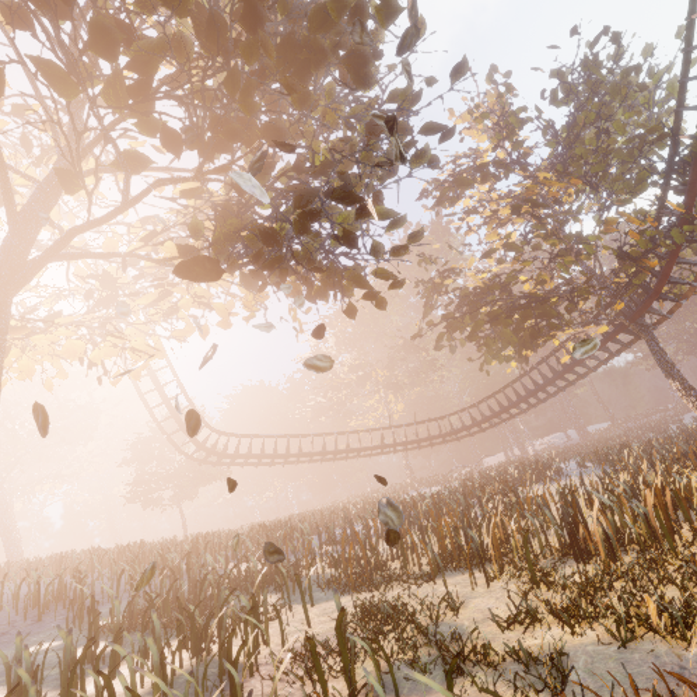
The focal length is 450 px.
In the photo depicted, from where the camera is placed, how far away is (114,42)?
14.1 feet

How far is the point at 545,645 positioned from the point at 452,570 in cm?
502

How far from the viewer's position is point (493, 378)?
66.1 meters

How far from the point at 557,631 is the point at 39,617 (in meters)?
12.3

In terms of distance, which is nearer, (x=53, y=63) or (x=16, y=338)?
(x=53, y=63)

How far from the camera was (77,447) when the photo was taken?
165 ft

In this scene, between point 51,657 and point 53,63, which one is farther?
point 51,657

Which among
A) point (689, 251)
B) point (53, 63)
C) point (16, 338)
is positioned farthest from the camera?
point (689, 251)

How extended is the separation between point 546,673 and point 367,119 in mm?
7019

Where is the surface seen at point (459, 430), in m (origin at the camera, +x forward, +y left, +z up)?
(32.53, -8.28, -6.08)

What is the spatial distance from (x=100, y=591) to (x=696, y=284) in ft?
79.4

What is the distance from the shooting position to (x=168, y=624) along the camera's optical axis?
29.2ft

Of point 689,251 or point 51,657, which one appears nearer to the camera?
point 51,657

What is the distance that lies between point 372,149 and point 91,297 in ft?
22.7

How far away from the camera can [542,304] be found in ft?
56.7

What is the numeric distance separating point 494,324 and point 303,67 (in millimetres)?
14719

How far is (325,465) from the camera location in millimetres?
77006

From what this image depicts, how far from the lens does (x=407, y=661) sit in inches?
207

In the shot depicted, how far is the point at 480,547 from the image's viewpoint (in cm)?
1018

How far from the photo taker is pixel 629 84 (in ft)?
62.9

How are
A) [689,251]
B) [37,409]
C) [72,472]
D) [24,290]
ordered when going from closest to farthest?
1. [37,409]
2. [24,290]
3. [689,251]
4. [72,472]

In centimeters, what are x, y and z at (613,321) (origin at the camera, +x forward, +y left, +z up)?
(2105, -1276, 128)

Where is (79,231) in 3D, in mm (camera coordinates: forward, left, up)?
(5781, 3350, 1450)
